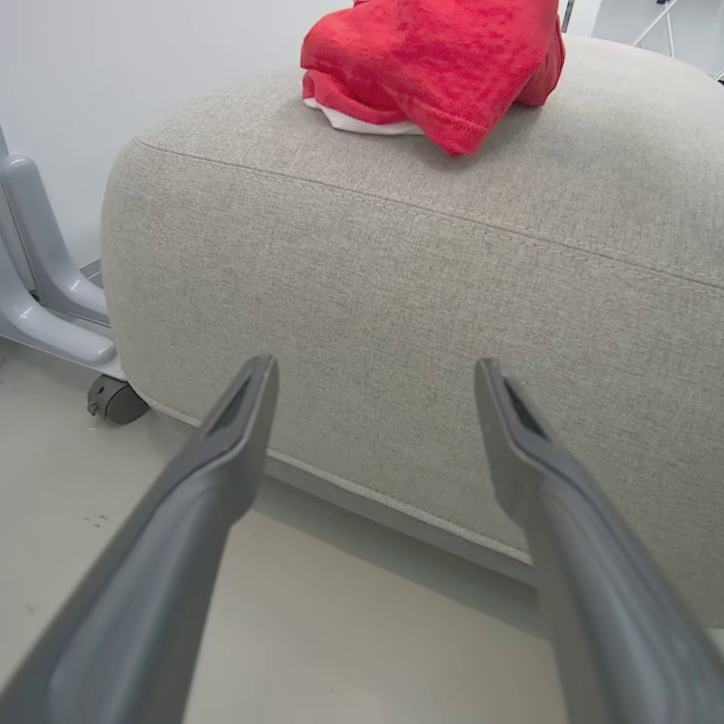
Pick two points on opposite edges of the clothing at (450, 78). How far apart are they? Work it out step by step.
Real span ≈ 15.6 cm
Endpoints: (303, 78), (558, 78)
Span in pixels = 558 - 303 = 255 px
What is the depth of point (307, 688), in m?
0.344
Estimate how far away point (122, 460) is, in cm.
48.1
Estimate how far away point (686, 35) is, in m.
2.359
